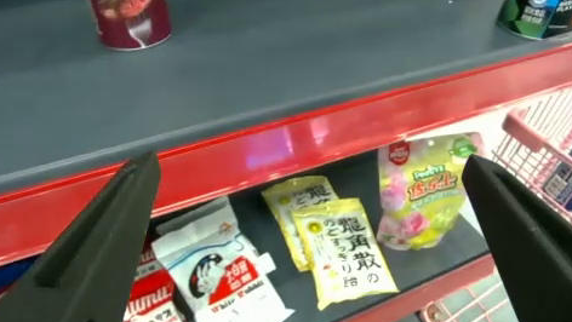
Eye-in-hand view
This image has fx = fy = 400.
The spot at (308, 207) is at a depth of 70.6cm.
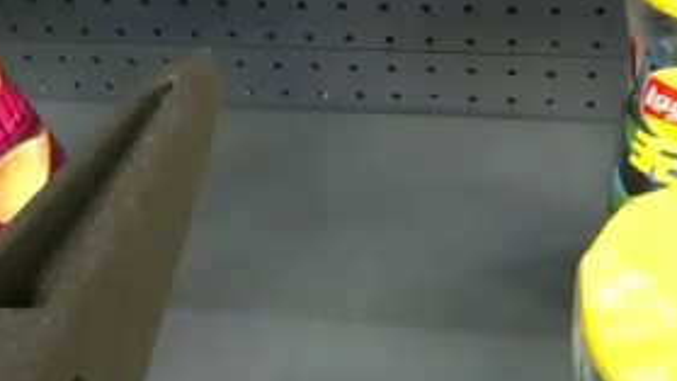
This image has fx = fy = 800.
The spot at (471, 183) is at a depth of 46.3cm.
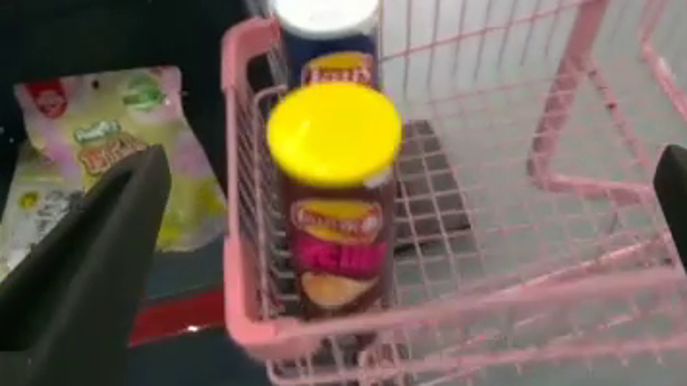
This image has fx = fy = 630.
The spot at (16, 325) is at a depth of 8.5cm.
